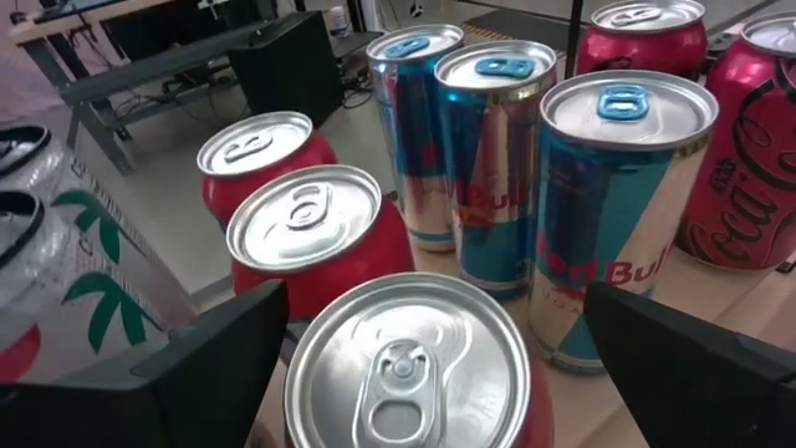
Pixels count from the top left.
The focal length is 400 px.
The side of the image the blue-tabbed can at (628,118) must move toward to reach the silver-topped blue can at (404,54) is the left.
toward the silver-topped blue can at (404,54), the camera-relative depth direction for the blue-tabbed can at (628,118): farther
